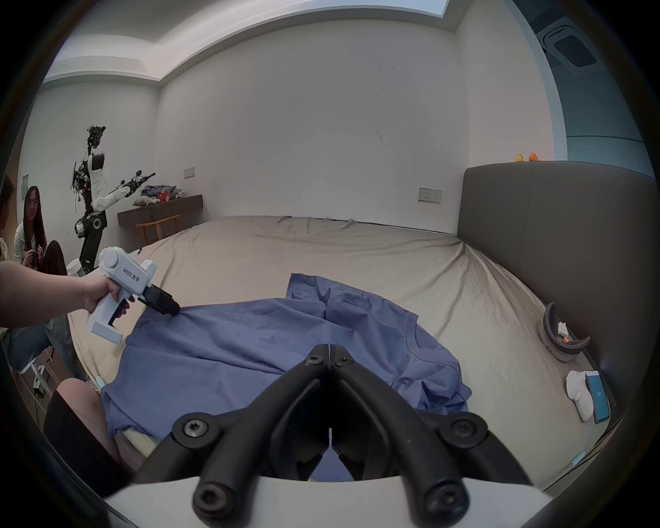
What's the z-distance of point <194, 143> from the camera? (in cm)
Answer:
137.0cm
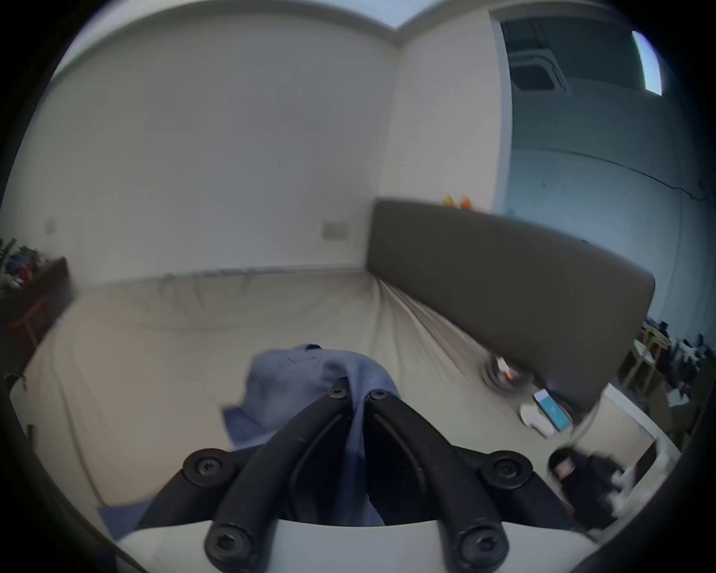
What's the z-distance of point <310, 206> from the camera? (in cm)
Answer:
94.2cm
